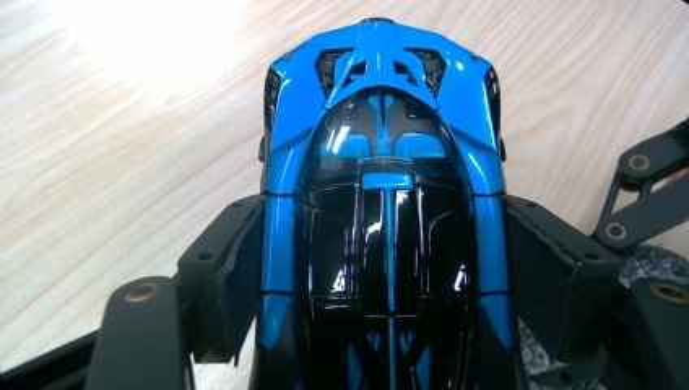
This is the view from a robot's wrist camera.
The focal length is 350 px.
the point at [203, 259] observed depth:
66 millimetres
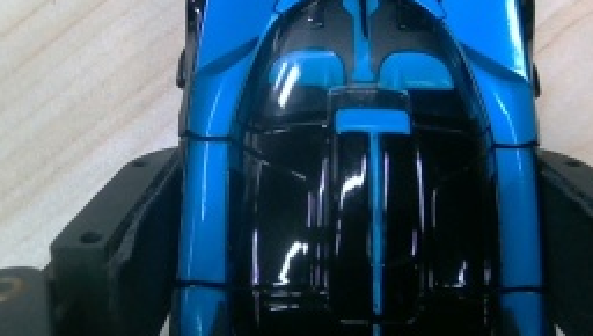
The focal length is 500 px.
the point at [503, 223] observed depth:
79 millimetres
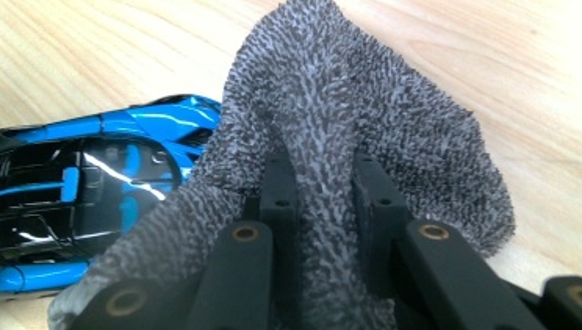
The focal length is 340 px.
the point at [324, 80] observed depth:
90 millimetres
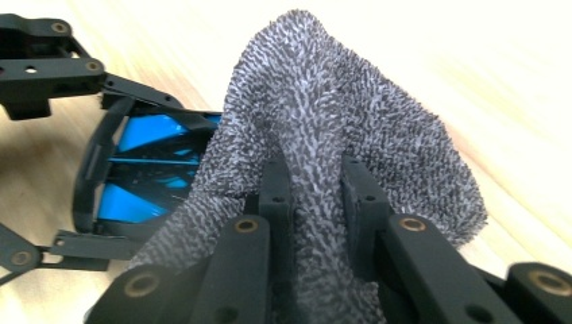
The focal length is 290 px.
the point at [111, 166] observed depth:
136 millimetres
